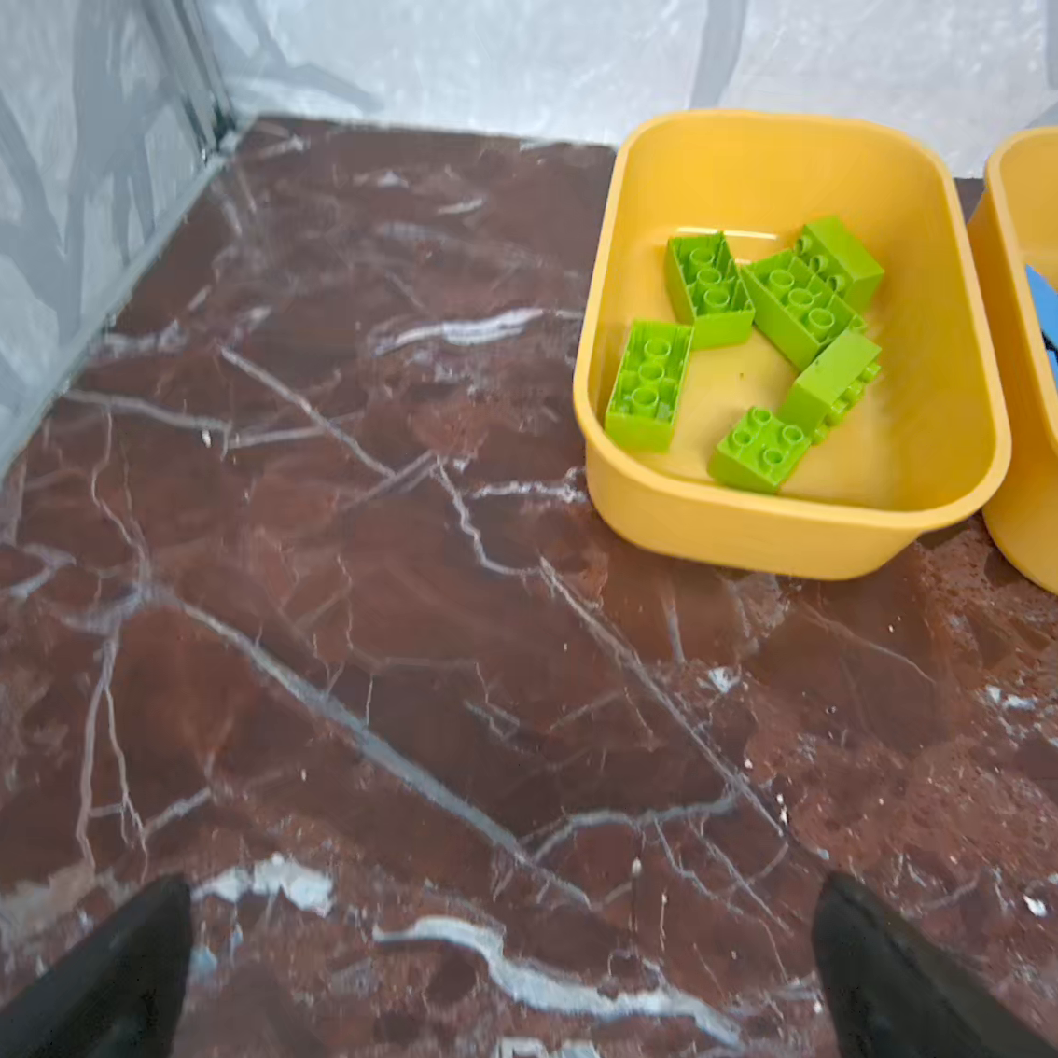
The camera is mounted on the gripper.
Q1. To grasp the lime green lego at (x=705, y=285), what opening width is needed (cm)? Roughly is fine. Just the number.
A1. 4

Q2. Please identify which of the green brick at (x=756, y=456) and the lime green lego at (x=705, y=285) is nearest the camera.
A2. green brick

